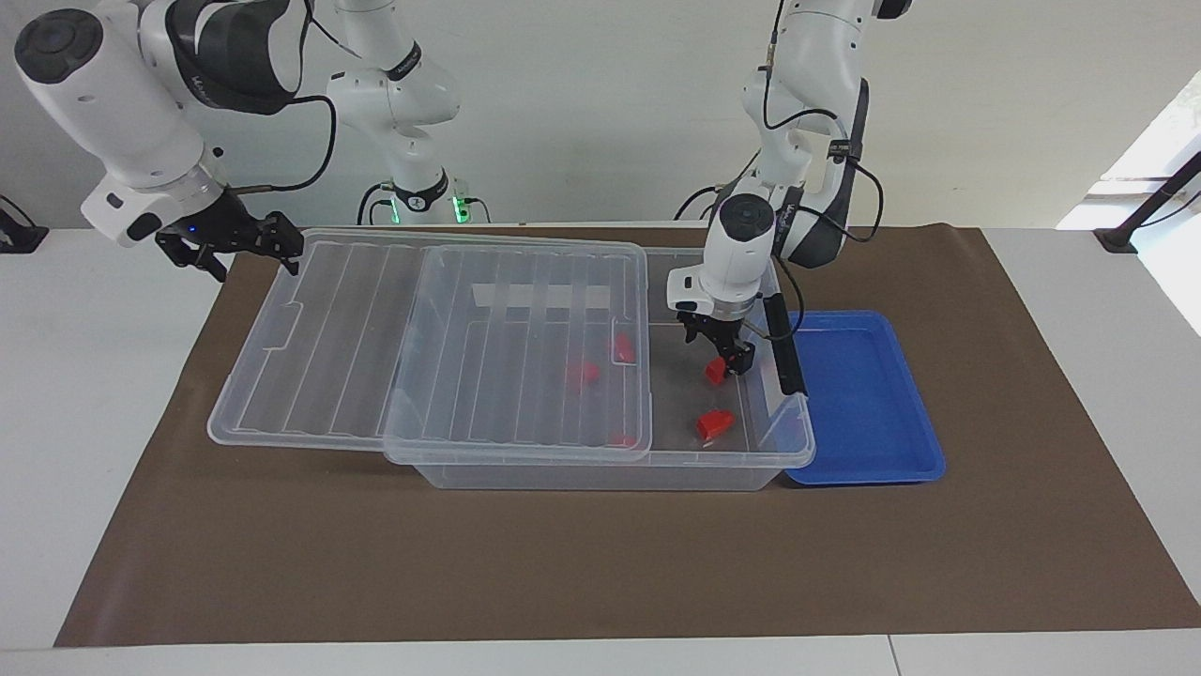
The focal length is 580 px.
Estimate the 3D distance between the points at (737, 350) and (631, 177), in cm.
116.8
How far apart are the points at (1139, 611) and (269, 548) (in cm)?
125.7
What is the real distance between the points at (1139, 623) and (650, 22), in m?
1.546
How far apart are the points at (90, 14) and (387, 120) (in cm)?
66.3
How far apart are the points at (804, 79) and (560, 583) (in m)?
0.772
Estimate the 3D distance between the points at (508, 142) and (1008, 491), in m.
1.529
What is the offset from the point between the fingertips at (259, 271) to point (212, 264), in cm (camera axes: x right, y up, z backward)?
-4.2, 0.6, 3.0
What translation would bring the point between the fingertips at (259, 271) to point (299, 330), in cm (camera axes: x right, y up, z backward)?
0.7, -7.6, -8.8
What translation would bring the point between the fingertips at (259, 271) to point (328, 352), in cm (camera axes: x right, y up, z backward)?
6.4, -10.9, -6.0
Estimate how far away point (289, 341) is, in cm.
84.3
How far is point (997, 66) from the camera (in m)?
1.654
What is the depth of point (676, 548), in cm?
85.8
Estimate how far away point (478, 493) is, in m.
0.900
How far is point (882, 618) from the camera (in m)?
0.802
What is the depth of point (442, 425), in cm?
77.0
